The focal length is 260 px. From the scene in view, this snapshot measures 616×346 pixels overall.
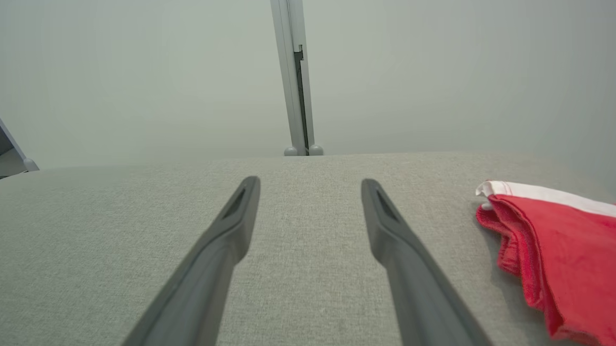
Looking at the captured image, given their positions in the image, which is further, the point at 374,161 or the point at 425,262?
the point at 374,161

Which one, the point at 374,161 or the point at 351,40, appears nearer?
the point at 374,161

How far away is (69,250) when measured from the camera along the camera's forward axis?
27.3cm

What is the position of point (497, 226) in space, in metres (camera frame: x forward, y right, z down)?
(0.219, 0.166, 0.047)

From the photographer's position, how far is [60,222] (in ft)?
1.06

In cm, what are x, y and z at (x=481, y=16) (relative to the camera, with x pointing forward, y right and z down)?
(51.8, 36.4, -32.9)

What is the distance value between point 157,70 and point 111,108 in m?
0.21

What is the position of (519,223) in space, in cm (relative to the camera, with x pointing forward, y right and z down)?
(19.6, 16.7, 4.0)

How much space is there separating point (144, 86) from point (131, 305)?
0.66 meters

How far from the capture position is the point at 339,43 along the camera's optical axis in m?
0.59

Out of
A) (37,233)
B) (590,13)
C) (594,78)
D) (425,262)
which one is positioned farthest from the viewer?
(594,78)

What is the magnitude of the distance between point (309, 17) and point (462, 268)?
56.8cm

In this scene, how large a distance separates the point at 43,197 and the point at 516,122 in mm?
962

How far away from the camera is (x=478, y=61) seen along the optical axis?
1.839 ft

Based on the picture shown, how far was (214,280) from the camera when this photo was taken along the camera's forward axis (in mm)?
68

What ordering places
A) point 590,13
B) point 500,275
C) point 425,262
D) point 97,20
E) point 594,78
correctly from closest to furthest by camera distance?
point 425,262
point 500,275
point 590,13
point 594,78
point 97,20

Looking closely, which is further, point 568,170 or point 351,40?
point 351,40

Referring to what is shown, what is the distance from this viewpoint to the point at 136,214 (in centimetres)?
31.6

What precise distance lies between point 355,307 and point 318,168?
22.2 cm

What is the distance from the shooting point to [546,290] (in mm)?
148

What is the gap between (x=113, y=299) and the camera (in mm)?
217

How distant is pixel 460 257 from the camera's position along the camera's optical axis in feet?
0.72

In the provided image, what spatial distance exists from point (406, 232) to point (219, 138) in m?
0.73
